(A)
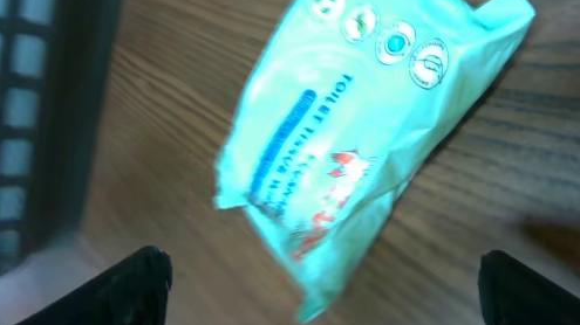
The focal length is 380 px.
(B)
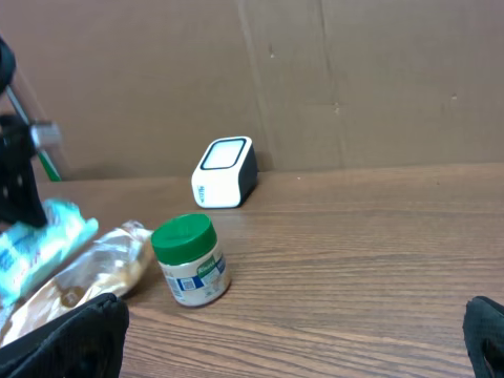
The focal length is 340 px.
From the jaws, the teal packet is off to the left as seen in the photo.
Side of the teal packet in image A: right.
